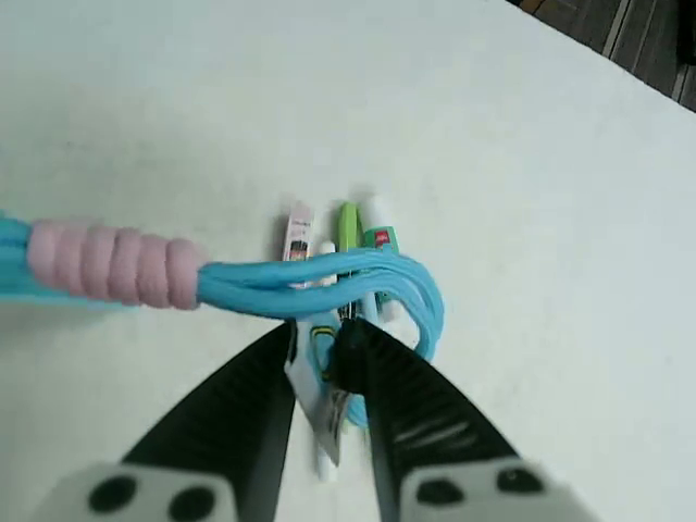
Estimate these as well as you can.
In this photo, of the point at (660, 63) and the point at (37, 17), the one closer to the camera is the point at (37, 17).
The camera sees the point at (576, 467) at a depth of 31.3 centimeters.
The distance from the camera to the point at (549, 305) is 33.8 centimeters.
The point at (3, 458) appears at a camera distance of 24.9 centimeters.
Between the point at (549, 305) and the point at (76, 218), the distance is 30.3 centimeters.
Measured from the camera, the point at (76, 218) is 28.2 centimeters away.
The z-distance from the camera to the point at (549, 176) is 36.6 centimeters.
